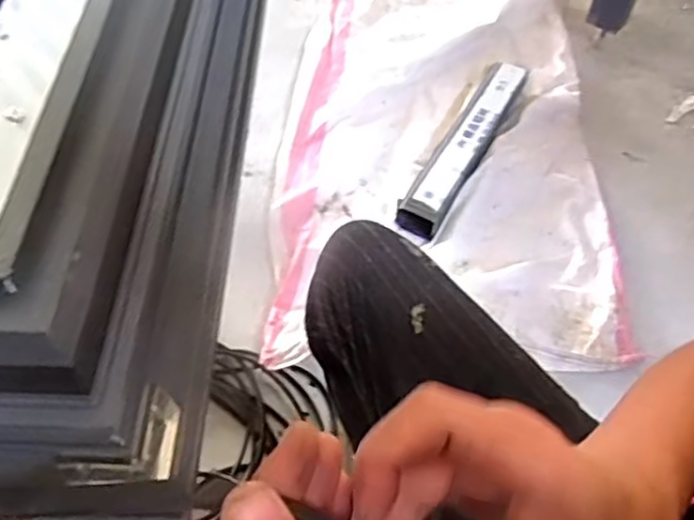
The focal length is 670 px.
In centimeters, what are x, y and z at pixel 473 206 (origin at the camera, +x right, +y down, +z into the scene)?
(24.1, -10.1, 128.9)

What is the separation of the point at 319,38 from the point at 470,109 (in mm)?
450

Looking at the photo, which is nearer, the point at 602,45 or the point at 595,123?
the point at 595,123

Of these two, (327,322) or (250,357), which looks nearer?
(327,322)

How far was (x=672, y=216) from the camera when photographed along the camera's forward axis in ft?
4.342

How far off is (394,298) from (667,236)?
0.890 m

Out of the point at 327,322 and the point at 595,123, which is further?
the point at 595,123

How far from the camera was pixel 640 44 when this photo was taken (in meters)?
1.627

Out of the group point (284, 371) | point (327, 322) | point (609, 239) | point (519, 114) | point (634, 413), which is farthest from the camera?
point (519, 114)

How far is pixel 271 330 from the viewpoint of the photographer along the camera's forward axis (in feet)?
3.670

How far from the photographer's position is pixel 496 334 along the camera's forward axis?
60.8 cm

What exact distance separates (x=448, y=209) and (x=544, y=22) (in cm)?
64.3

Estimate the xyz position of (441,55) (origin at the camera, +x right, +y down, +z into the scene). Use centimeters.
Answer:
(21.3, -46.0, 152.3)

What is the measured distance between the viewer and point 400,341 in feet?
1.910

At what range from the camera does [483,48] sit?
1.531 meters

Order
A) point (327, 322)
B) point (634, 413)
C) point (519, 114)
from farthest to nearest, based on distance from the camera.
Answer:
point (519, 114) → point (327, 322) → point (634, 413)

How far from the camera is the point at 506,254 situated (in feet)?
4.042

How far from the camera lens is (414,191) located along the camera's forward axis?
4.093ft

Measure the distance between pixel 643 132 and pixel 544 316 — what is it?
555 millimetres

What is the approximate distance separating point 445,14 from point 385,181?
584mm

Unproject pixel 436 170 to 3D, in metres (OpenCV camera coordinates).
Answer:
(0.168, -0.169, 1.277)

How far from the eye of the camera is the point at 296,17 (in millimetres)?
1652

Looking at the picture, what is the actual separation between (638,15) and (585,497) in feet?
5.622
